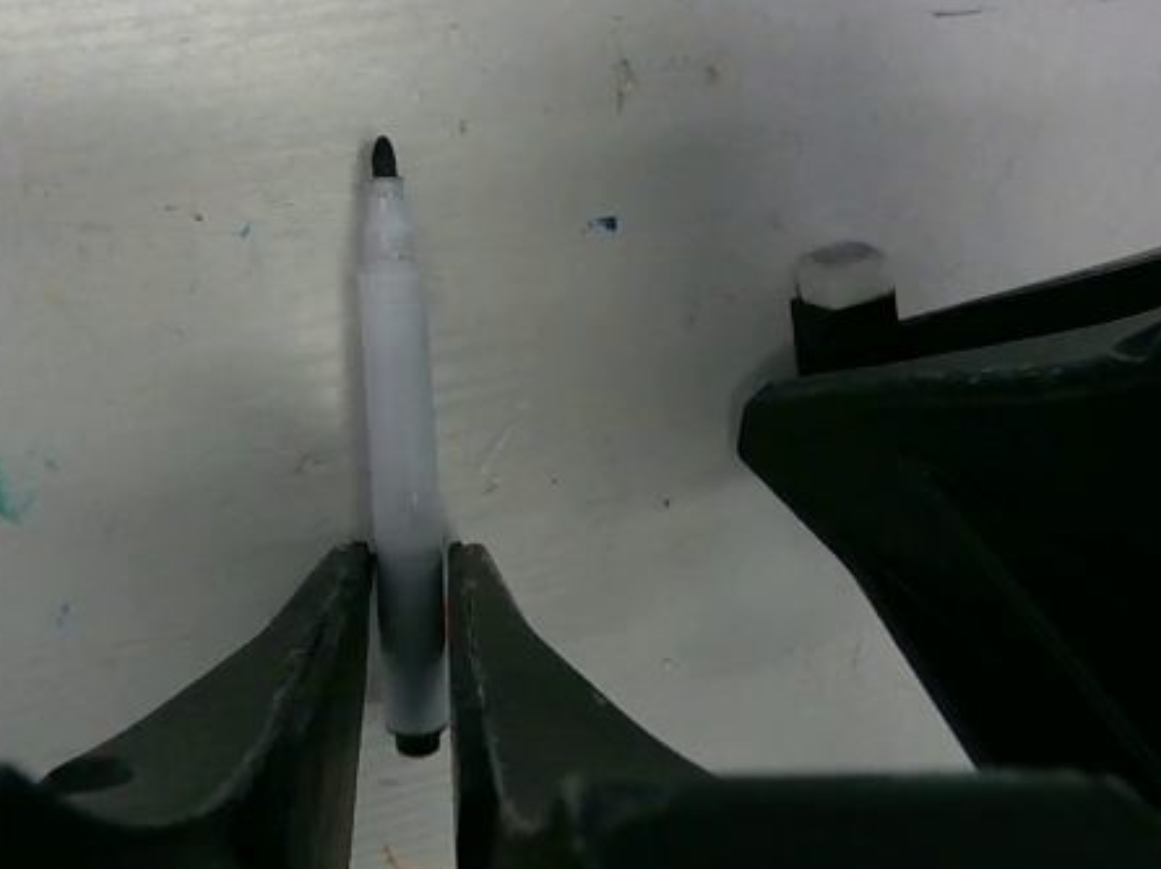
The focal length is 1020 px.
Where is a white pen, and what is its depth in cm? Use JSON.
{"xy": [412, 532], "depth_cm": 14.7}
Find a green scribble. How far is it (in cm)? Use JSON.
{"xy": [1, 503], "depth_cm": 13.1}
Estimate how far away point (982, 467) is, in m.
0.119
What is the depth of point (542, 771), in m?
0.071
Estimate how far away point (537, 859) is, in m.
0.043
